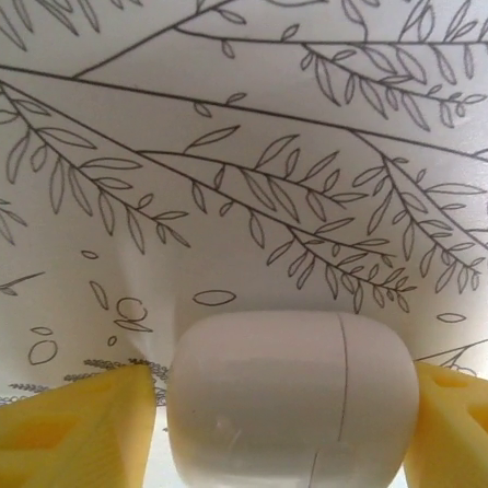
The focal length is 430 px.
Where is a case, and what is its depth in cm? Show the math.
Pixel: (289, 384)
Edge pixels: (167, 399), (418, 399)
Apparent span = 418 - 167 = 251 px
True span: about 4.5 cm
Depth = focal length * true span / apparent span = 430 * 4.5 / 251 = 7.7 cm
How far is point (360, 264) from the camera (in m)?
0.079
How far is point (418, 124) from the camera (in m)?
0.066
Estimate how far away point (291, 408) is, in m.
0.071
